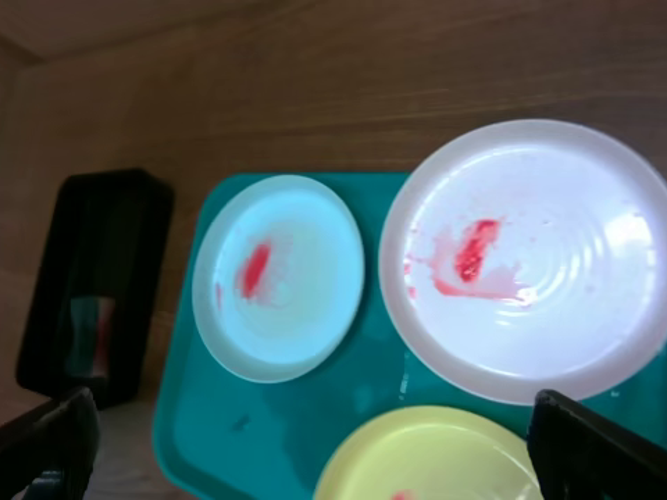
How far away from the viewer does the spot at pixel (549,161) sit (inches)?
12.2 in

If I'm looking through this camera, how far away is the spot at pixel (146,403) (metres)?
0.474 m

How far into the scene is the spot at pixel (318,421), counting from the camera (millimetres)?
373 mm

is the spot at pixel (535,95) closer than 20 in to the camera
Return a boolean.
true

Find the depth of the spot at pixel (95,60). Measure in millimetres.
704 mm

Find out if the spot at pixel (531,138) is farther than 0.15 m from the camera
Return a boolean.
true

